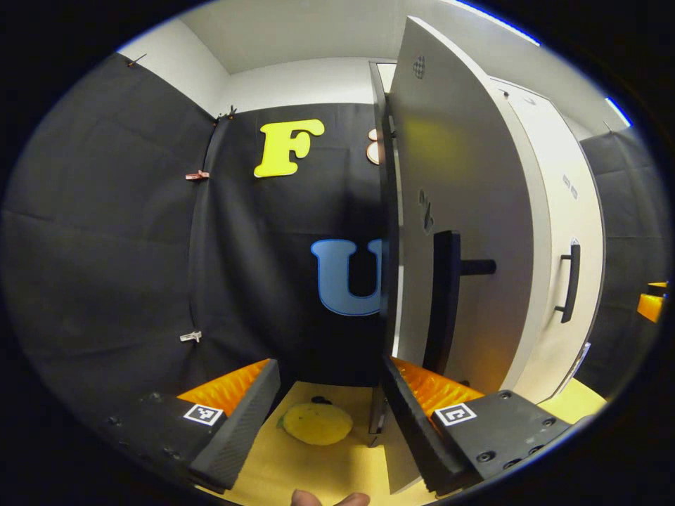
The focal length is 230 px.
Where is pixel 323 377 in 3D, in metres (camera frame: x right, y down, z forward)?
(-0.057, 0.615, 0.844)

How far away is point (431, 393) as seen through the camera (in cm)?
8.6

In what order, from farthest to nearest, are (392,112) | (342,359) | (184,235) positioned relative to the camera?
(342,359)
(184,235)
(392,112)

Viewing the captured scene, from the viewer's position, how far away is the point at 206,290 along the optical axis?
2.572ft

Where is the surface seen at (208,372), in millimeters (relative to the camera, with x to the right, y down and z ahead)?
(-557, 586, 726)

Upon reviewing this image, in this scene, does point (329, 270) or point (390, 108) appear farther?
point (329, 270)

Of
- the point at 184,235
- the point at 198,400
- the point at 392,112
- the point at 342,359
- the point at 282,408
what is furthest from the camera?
the point at 342,359

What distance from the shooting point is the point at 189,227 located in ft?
2.461

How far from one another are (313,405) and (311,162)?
102.7cm

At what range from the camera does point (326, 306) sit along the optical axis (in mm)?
864

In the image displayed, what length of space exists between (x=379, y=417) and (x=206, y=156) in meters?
1.223

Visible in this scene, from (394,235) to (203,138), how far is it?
0.995 m

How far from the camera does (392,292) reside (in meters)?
0.357

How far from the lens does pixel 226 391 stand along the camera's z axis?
3.38 inches

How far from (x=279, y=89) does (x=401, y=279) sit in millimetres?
1289

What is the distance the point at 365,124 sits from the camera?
87.8cm

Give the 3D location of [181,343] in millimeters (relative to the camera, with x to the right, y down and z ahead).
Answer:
(-587, 385, 630)

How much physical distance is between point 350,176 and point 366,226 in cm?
24.5

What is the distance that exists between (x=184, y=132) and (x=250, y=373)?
102.5cm

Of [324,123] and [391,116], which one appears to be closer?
[391,116]

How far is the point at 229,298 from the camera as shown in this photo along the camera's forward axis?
824mm

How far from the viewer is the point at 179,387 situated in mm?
540
